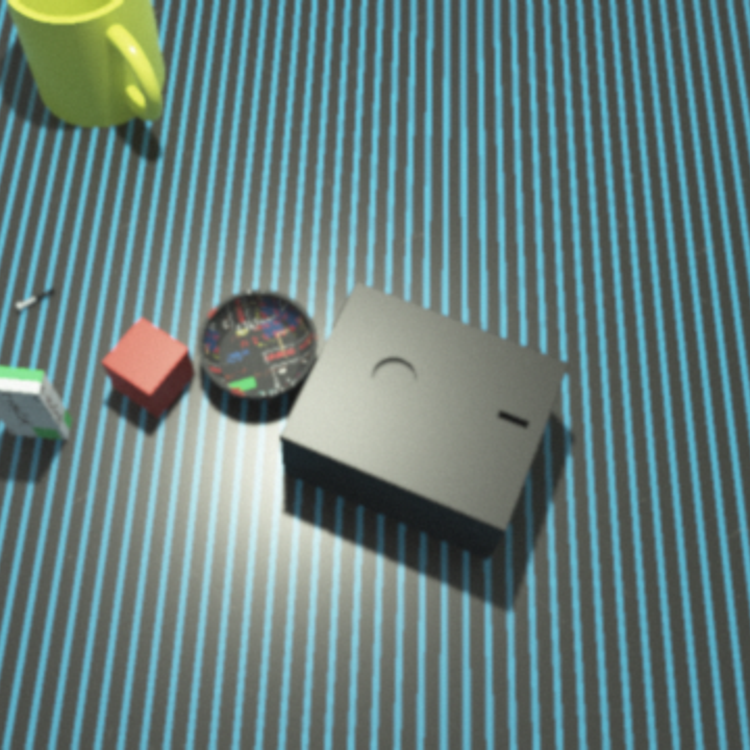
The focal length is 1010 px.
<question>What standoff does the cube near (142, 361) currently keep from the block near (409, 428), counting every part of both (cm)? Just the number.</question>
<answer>7</answer>
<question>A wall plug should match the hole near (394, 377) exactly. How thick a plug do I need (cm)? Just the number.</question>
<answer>2</answer>
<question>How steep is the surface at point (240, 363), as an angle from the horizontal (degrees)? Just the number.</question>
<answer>0</answer>
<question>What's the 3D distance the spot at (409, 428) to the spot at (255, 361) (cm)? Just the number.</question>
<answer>11</answer>
